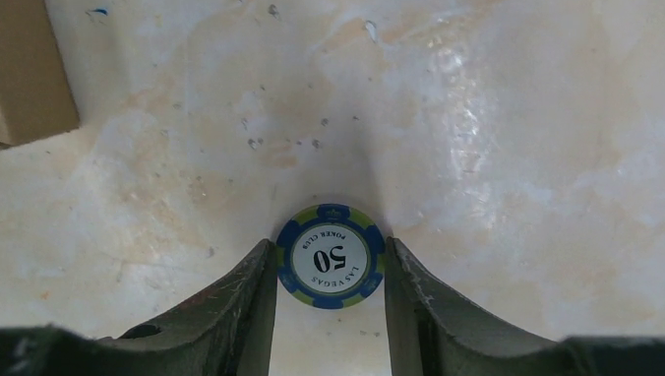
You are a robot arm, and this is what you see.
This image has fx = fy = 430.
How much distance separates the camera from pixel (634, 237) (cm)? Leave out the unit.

14.7

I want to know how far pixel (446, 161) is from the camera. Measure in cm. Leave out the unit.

14.2

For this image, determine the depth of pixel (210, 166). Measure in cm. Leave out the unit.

14.4

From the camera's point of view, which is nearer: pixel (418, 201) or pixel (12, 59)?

pixel (12, 59)

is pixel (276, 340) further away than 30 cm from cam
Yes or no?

No.

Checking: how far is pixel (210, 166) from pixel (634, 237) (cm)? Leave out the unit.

15.1

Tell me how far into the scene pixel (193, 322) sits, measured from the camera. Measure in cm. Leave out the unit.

7.9

